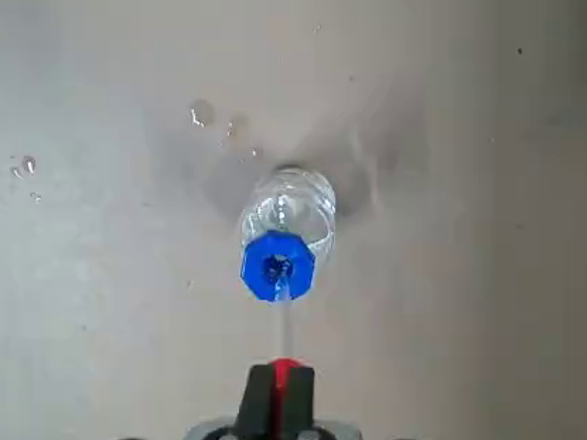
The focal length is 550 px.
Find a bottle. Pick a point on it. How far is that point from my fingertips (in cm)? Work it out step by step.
Where the fingertips would meet: pixel (284, 392), depth ≈ 15.6 cm
Bottle: pixel (289, 215), depth ≈ 28.5 cm
Forward = object depth − fingertip depth = 28.5 − 15.6 = 12.9 cm
Right of the fingertips ≈ -0.5 cm
Down from the fingertips ≈ -4.7 cm
Straight-line distance = √(forward² + right² + down²) = √(12.9² + (-0.5)² + (-4.7)²) = 13.7 cm
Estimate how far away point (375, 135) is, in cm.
34.9
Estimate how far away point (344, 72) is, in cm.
34.0
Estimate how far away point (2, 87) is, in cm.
35.5
